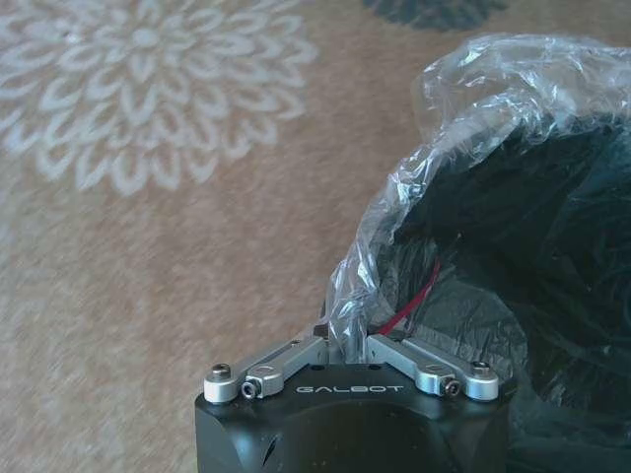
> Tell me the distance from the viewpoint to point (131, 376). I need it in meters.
0.397 m or so.
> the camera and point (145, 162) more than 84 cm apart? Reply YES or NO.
NO
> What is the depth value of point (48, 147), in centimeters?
Close to 44.5 cm.
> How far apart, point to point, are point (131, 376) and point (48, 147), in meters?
It comes to 0.280 m.
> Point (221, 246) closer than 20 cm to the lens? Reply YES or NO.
NO
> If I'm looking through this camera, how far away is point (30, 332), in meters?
It's 0.391 m away.
